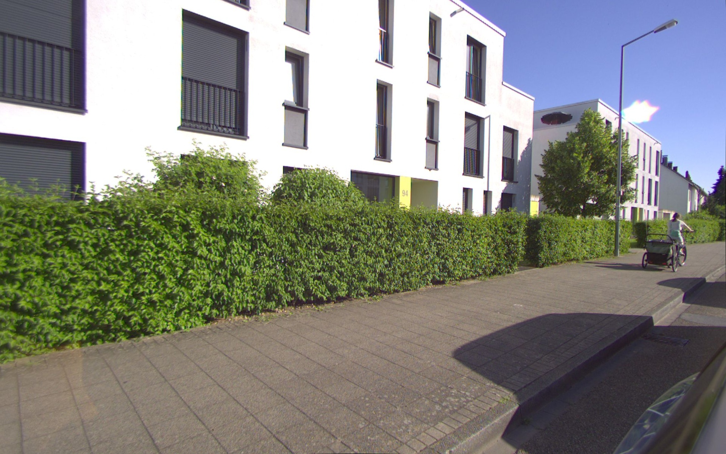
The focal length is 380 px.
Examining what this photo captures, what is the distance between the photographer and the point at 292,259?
17.5ft

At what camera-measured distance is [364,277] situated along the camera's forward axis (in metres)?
6.28

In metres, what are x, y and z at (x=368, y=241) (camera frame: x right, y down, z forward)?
(0.16, 0.29, 6.18)

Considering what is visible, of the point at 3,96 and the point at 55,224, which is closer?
the point at 55,224

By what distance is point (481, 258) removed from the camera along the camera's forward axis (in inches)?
338

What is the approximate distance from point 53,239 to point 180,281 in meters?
1.26

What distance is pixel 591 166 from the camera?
15.8 meters

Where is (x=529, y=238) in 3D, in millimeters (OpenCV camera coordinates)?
(5084, 460, 11167)

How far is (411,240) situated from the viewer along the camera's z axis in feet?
22.5

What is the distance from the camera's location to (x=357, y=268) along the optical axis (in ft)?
19.9

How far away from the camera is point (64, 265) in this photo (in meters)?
3.64

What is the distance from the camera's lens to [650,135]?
109ft

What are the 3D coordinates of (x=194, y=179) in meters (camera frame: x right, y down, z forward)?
(-2.37, -0.60, 5.44)

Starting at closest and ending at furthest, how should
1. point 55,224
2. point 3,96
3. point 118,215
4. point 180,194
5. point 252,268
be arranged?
point 55,224, point 118,215, point 180,194, point 252,268, point 3,96

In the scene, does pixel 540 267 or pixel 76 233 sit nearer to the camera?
pixel 76 233

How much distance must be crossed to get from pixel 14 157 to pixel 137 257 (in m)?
4.12

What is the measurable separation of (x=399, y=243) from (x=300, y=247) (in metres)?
2.05

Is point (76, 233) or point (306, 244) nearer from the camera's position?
point (76, 233)

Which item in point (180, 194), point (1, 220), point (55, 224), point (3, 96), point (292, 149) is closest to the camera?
point (1, 220)

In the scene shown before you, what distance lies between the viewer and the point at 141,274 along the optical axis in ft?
13.6

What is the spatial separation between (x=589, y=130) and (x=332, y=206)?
639 inches

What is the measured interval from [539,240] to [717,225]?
26891mm

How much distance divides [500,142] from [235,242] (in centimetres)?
1420
